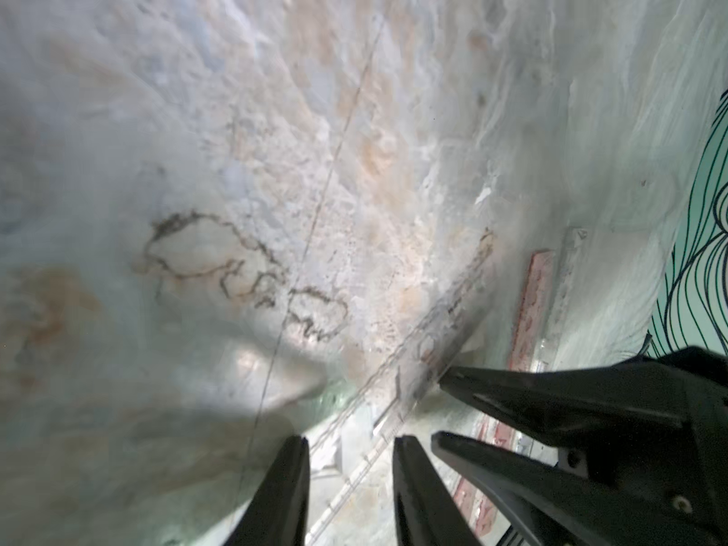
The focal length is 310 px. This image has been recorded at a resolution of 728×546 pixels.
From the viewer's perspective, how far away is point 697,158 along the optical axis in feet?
1.417

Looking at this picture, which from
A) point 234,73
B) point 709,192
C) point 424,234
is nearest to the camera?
point 234,73

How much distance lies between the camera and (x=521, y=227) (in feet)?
0.527

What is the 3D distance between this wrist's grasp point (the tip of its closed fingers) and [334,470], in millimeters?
25

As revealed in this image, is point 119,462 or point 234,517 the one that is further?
point 234,517

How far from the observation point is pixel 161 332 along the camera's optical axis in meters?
0.065

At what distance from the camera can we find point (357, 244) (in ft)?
0.310

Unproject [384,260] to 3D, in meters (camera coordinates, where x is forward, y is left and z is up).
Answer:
(0.104, -0.006, 0.004)

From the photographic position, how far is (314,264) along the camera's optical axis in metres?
0.086

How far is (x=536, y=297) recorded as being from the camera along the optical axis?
193 mm

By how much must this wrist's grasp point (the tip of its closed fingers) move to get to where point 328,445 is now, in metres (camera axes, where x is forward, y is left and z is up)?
(0.012, 0.008, -0.005)

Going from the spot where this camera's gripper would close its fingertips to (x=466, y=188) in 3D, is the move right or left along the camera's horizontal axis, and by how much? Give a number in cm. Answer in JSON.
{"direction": "right", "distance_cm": 4.5}

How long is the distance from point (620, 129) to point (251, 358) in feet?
0.884

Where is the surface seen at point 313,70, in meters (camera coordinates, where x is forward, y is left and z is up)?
(0.074, 0.013, 0.046)

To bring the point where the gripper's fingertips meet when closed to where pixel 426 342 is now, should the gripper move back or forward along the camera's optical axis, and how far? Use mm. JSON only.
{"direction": "forward", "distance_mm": 36}

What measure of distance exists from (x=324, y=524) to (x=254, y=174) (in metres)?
0.121

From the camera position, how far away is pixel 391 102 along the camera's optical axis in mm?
91

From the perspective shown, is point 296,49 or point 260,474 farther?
point 260,474

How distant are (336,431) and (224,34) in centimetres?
11.0

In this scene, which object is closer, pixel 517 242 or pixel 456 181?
pixel 456 181

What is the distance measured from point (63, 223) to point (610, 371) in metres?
0.179

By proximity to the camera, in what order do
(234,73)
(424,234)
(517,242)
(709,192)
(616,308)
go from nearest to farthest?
(234,73), (424,234), (517,242), (616,308), (709,192)

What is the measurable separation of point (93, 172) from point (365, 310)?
76 millimetres

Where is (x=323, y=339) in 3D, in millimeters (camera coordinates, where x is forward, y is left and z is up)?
(94, 13, -20)

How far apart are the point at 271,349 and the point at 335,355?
2.3 cm

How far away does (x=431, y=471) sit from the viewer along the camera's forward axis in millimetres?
78

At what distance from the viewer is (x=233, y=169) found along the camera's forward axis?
0.067 metres
